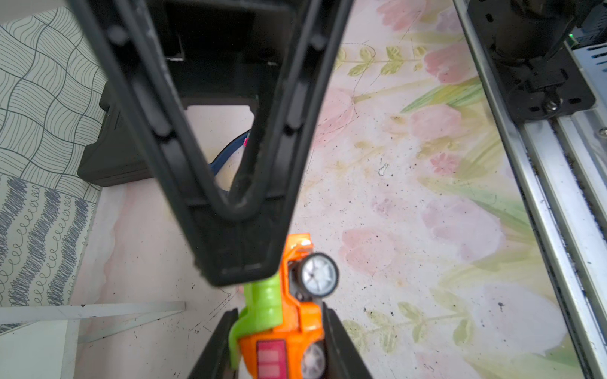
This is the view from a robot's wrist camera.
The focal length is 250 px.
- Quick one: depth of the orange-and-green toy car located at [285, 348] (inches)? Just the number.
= 2.9
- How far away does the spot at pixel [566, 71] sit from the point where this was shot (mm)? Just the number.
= 319
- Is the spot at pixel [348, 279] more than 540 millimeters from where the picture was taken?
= No
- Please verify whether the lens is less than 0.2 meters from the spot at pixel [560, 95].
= No
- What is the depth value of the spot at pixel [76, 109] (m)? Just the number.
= 0.506
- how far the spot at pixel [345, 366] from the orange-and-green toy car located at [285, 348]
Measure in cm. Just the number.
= 1.7
